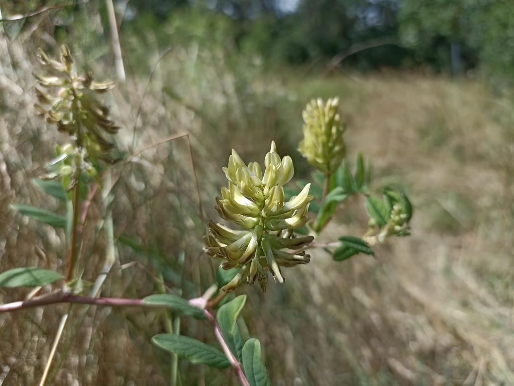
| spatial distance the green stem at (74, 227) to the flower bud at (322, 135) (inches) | 4 |
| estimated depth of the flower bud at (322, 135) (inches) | 11 |
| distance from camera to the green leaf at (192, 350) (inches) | 9 |
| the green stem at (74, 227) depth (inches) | 10 |
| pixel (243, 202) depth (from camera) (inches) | 9 |
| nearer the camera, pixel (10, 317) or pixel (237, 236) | pixel (237, 236) |
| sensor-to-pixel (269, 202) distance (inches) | 9 |
